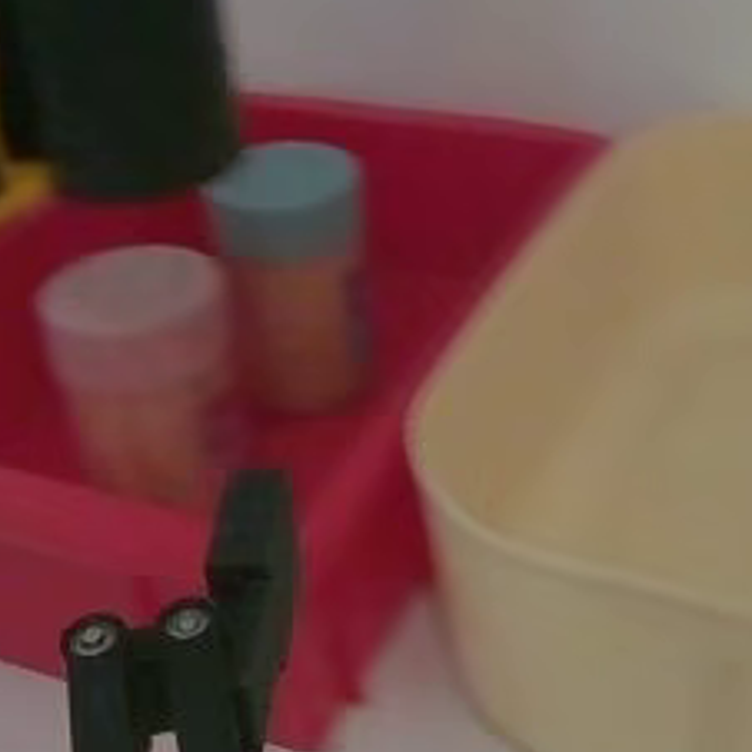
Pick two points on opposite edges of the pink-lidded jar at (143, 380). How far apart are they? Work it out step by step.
Physical size: about 4.7 cm
Opposite edges: (67, 392), (231, 367)
Size in pixels = sqrt((231 - 67)^2 + (392 - 367)^2) = 166 px
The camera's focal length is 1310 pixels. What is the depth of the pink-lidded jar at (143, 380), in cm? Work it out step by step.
Distance = focal length * physical size / size in pixels = 1310 * 4.7 / 166 = 37.1 cm
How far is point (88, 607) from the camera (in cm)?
32.9
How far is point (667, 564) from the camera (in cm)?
39.3
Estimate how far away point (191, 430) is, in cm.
38.6
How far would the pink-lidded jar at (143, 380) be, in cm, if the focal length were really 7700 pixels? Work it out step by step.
Distance = focal length * physical size / size in pixels = 7700 * 4.7 / 166 = 218.0 cm
